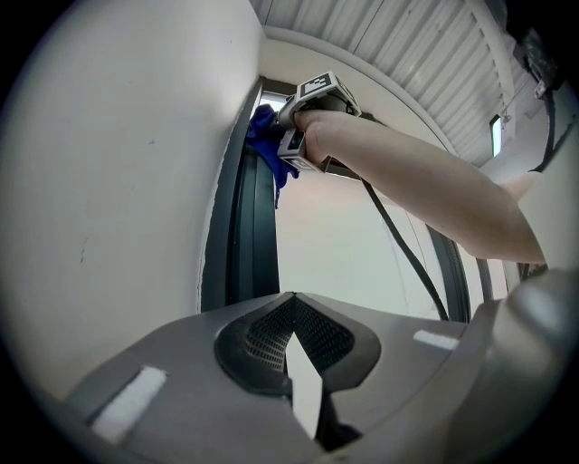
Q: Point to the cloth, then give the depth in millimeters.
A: (267, 146), 245mm
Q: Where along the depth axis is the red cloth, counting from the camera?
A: This image doesn't seem to have a red cloth in it.
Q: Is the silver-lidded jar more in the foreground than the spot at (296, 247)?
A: I don't see a silver-lidded jar.
